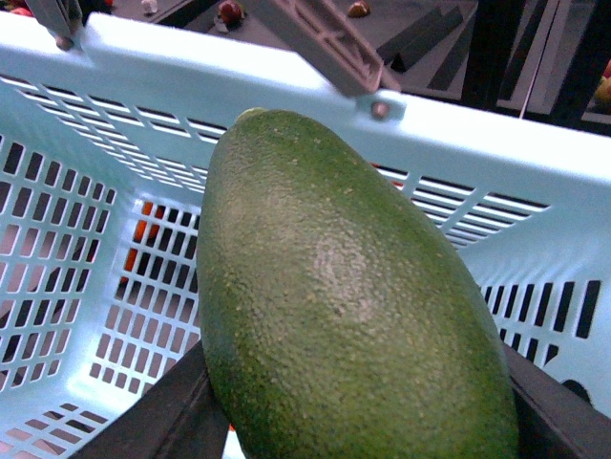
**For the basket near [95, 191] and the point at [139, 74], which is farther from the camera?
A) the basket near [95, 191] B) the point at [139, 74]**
A

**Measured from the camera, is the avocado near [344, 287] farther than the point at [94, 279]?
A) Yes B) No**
B

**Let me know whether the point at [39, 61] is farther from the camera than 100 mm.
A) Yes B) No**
A

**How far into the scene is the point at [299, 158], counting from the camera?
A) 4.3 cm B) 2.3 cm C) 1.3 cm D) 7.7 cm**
D

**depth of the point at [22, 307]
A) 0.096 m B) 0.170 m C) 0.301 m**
C

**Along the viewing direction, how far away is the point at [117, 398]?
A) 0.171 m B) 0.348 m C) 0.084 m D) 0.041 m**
B

